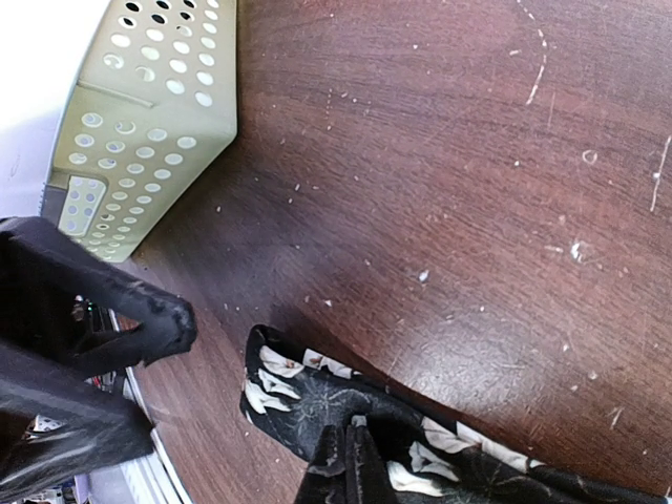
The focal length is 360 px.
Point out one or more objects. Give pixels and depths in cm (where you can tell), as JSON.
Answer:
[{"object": "black tie", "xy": [306, 395]}, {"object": "pale basket", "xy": [148, 105], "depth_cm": 13.0}, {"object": "dark wooden table", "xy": [441, 158], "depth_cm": 9.3}]

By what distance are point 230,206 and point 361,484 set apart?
133mm

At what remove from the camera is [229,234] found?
159 millimetres

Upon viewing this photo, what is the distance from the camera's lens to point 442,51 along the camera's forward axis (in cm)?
9.5

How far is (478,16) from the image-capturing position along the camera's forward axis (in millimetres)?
88

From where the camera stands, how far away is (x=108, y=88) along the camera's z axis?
0.114m

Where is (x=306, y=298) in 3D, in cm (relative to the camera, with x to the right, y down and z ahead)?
(-1.2, 1.7, 12.1)

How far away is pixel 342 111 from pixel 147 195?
0.432 feet

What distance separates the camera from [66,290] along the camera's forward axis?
97mm

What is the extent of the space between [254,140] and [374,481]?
143 millimetres

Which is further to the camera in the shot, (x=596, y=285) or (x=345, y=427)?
(x=345, y=427)

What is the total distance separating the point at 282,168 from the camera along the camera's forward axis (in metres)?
0.138

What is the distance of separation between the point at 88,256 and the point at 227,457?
0.110m

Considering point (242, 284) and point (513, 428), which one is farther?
point (242, 284)

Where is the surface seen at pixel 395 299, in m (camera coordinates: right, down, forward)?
(0.015, 0.014, 0.097)

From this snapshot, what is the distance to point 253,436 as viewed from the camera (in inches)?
5.18

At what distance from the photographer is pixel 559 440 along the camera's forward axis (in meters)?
0.062

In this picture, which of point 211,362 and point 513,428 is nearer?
point 513,428
